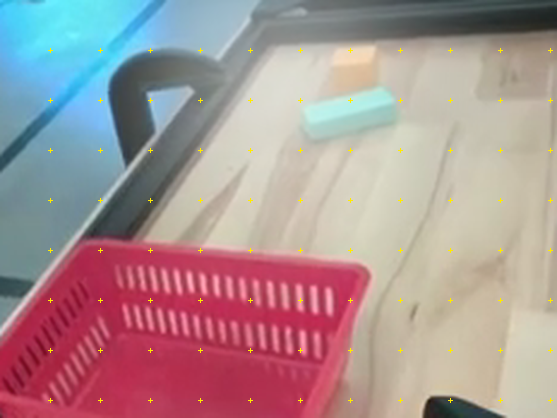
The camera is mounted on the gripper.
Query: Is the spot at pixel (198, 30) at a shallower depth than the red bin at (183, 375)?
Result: No.
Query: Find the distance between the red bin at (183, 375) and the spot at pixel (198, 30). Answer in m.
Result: 2.76 m.
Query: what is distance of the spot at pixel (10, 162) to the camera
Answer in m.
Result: 2.48 m.
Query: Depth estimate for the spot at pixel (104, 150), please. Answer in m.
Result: 2.46 m.
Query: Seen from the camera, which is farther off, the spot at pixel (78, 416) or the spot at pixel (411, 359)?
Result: The spot at pixel (411, 359).
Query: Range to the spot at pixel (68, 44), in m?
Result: 3.27 m.
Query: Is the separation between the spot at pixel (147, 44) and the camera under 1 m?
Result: No.
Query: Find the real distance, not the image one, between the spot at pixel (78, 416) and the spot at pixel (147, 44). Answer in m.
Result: 2.86 m.
